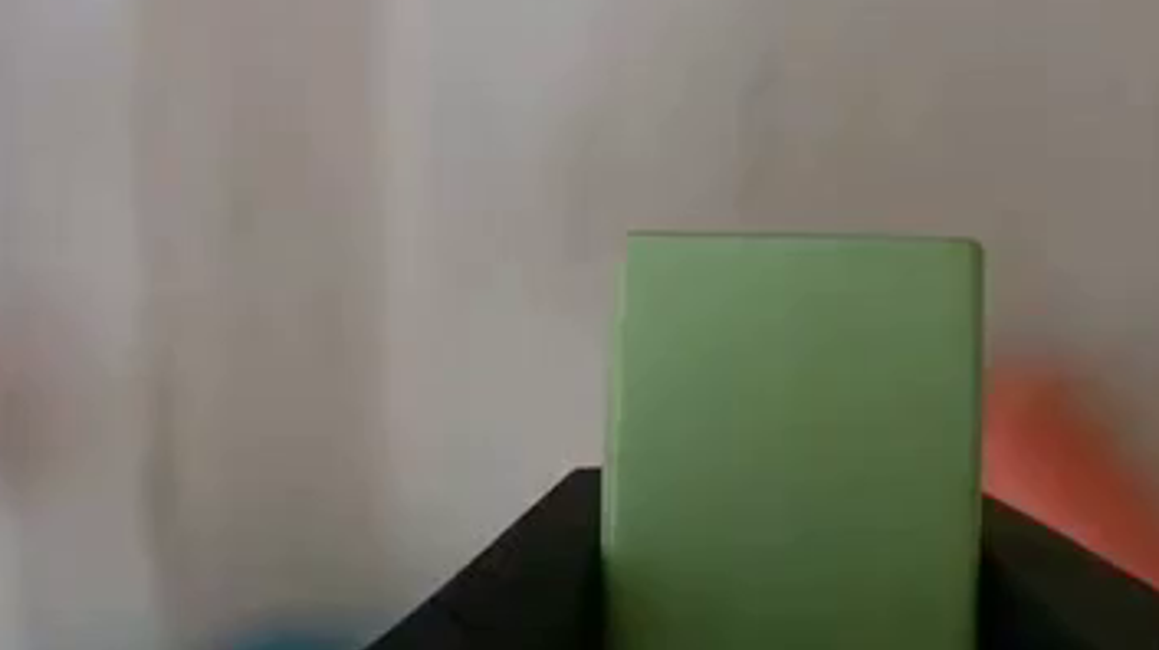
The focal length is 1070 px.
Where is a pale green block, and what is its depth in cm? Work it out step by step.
Location: (792, 471)
Edge pixels: (610, 576), (974, 582)
Span in the image = √((974 − 610)² + (582 − 576)²) = 364 px
True span ≈ 2.8 cm
Distance from the camera = focal length × true span / span in the image = 1070 × 2.8 / 364 = 8.2 cm
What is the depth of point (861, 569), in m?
0.08
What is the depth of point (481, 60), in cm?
20.4
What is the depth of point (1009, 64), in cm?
19.8
